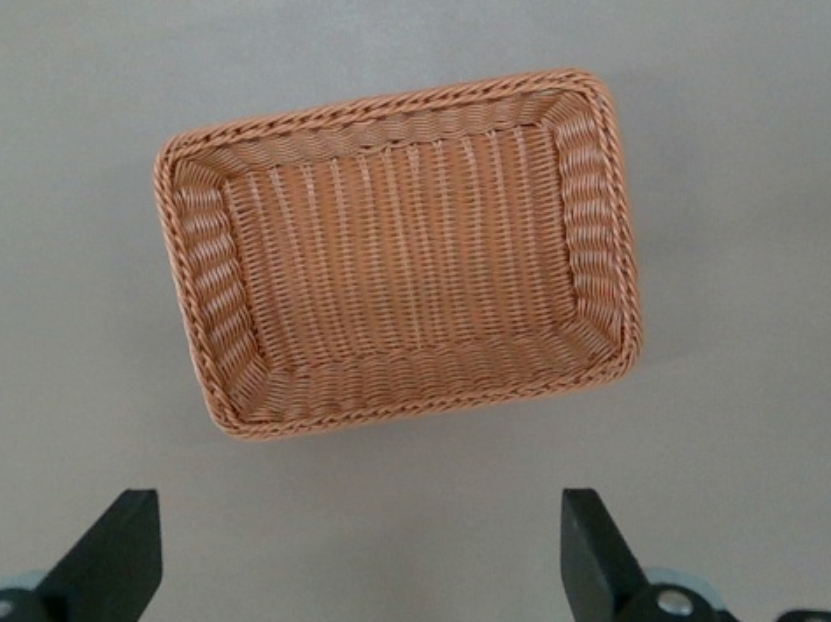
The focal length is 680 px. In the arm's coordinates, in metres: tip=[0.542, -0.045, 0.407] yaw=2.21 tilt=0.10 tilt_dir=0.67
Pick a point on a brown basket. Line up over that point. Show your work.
Brown basket: at (412, 253)
Where the gripper would land: (390, 231)
Error right in the picture ≈ 0.018 m
Error up in the picture ≈ -0.018 m
Picture right, in the arm's axes = (cos(yaw), sin(yaw)) = (cos(2.21), sin(2.21)) = (-0.597, 0.803)
Picture up, in the arm's axes = (-sin(yaw), cos(yaw)) = (-0.803, -0.597)
Move = error right × picture right + error up × picture up = 0.018 × (-0.597, 0.803) + (-0.018) × (-0.803, -0.597) = (0.004, 0.025) m
Target = tip + move = (0.542, -0.045) + (0.004, 0.025) = (0.546, -0.020) m
Length of the move = √(0.004² + 0.025²) = 0.025 m
Lined up before the move (within 0.02 m)? 0.025 ≥ 0.02, so no
